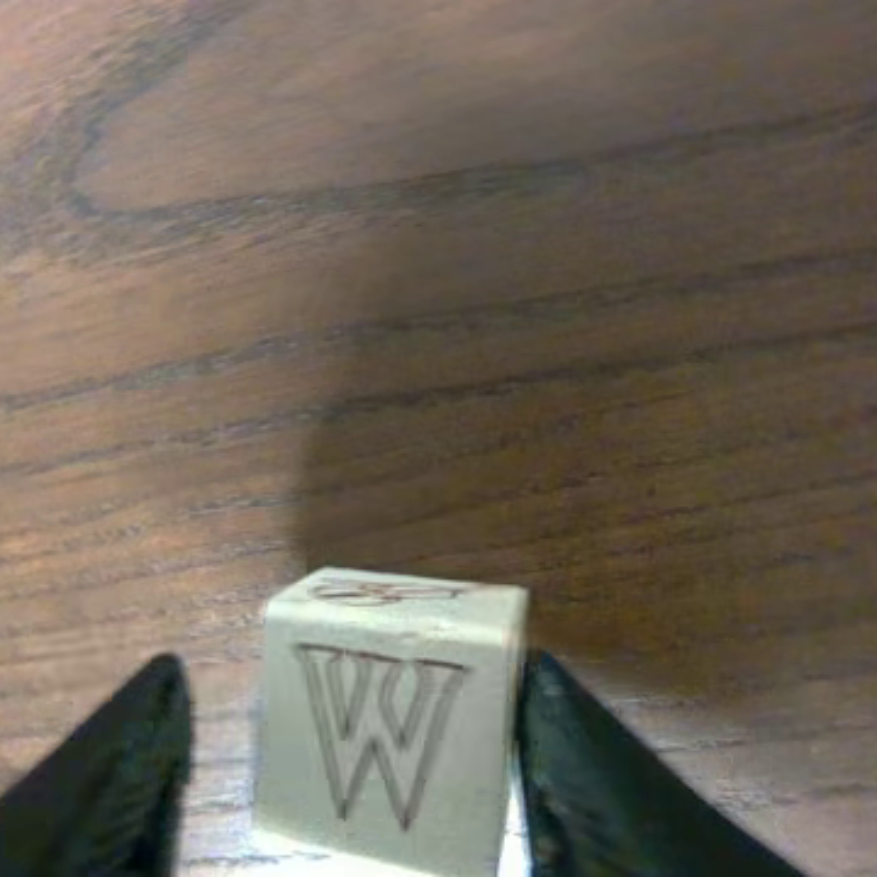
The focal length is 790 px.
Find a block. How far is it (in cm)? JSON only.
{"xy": [390, 646], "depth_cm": 9.2}
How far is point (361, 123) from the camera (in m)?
0.125
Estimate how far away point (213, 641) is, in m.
0.131
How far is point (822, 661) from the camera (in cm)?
10.8
